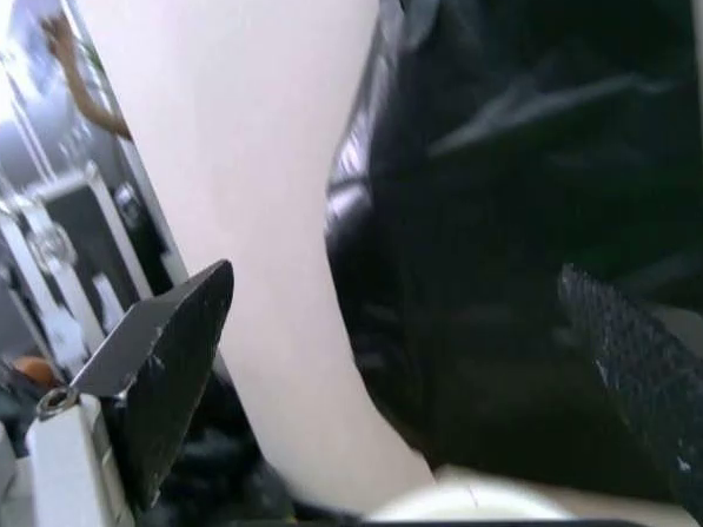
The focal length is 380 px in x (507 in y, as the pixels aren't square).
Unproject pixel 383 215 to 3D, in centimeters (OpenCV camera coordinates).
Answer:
(2.9, -3.3, 34.9)

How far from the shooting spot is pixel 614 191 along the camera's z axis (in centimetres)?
24.6

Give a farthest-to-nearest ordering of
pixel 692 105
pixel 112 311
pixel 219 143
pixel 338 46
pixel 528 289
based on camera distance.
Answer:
pixel 112 311, pixel 219 143, pixel 338 46, pixel 528 289, pixel 692 105

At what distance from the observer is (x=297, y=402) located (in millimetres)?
673

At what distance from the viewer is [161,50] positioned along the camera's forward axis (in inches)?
22.99

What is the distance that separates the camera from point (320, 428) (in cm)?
65.7

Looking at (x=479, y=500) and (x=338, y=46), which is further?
(x=338, y=46)

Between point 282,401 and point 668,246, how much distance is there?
60.3 cm

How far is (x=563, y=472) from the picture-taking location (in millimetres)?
319

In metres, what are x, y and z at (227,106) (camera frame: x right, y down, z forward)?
(-0.175, -0.166, 0.541)

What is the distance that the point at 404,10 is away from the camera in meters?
0.297

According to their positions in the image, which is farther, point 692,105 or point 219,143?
point 219,143

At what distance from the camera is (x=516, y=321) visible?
0.296m

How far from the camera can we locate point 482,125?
27.9 cm

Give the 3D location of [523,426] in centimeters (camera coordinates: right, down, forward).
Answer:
(14.6, 10.3, 32.3)

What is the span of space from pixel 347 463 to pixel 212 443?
35.7 centimetres

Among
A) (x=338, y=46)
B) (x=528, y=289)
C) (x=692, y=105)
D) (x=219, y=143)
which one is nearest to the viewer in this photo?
(x=692, y=105)

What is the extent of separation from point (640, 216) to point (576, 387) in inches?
4.12

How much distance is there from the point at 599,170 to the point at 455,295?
12.6 cm

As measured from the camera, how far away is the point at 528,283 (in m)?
0.285

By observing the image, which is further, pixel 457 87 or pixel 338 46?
pixel 338 46

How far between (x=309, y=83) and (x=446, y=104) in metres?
0.211
